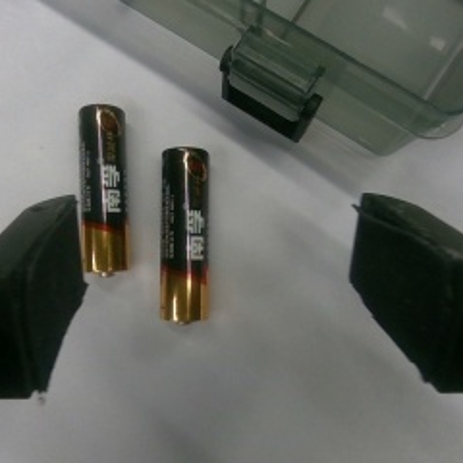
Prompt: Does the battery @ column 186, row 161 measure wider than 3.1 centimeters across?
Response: nope

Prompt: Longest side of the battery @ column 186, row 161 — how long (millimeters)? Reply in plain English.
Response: Physically, the battery @ column 186, row 161 is about 49 millimeters in length.

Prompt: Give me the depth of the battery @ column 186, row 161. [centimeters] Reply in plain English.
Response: The battery @ column 186, row 161 sits 11.7 centimeters from the camera.

